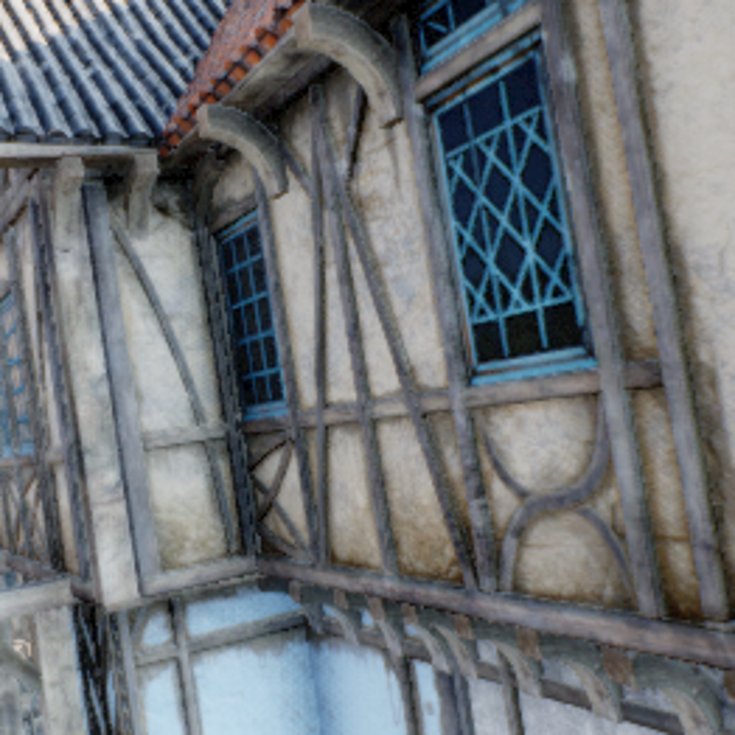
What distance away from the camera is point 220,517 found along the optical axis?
6226mm

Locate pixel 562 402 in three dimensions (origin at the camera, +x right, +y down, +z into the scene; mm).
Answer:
(746, 145, 3864)

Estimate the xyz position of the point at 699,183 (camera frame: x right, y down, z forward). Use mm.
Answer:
(1055, -605, 3273)

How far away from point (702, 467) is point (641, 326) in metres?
0.54

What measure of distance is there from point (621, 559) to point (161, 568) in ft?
10.9

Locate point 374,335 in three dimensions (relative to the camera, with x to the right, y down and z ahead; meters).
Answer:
(0.00, -0.17, 4.89)

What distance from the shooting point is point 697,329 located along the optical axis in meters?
3.34

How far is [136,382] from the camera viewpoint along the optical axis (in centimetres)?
600

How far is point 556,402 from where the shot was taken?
3.89 m

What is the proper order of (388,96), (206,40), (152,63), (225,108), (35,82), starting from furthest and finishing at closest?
(206,40), (152,63), (35,82), (225,108), (388,96)

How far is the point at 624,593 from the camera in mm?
3711

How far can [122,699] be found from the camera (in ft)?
20.6

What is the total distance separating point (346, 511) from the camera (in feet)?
17.4

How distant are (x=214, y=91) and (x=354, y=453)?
2.24 meters

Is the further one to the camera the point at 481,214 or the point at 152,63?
the point at 152,63

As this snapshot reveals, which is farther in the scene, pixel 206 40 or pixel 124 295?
pixel 206 40

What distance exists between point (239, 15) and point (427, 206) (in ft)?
10.2

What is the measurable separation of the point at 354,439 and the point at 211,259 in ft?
6.52

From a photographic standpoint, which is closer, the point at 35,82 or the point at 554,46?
the point at 554,46

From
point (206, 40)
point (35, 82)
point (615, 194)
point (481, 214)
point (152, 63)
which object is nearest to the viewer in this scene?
point (615, 194)

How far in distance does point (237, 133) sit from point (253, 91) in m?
0.28

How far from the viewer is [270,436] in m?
6.00

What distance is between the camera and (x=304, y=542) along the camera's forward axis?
575 centimetres
